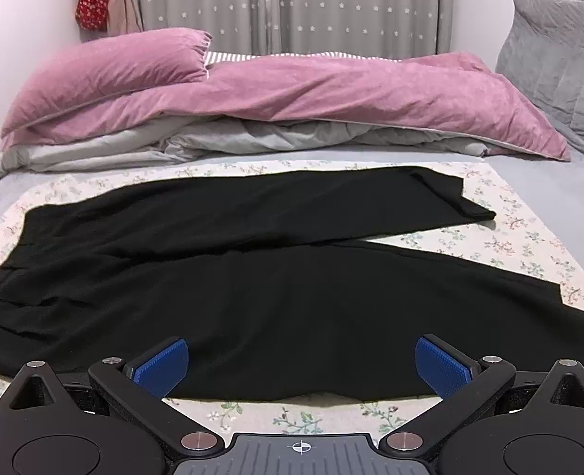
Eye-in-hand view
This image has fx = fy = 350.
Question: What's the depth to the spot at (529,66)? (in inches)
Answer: 44.9 inches

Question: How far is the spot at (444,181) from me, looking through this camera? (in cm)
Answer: 65.0 centimetres

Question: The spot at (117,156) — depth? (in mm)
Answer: 777 millimetres

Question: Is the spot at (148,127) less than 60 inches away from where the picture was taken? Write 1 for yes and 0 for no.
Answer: 1

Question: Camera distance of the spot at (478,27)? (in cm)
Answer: 171.2 centimetres

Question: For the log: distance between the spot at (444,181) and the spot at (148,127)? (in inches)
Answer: 26.8 inches

